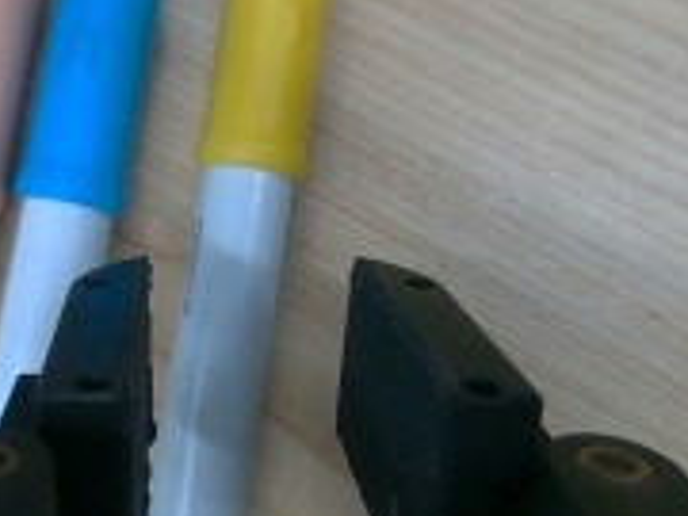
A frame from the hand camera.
depth reading for pixel (x=391, y=108): 5.7 in
the yellow marker distance from viewpoint: 4.9 in
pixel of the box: box not visible
